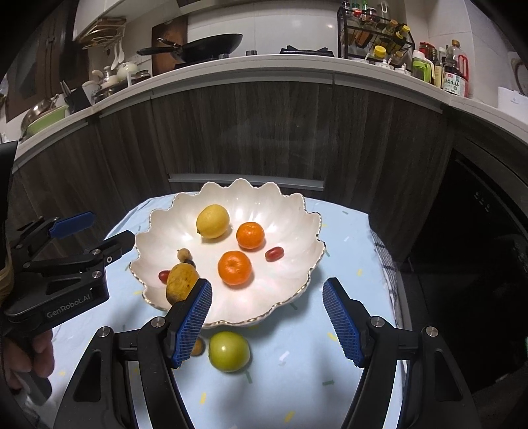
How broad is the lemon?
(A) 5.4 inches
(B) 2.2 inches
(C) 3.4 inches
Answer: B
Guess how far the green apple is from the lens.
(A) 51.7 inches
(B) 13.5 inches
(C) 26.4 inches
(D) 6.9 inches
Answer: D
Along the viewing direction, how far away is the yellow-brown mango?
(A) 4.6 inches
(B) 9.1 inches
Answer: B
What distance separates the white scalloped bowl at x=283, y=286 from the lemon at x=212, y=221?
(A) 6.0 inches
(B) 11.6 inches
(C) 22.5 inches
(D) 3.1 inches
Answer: A
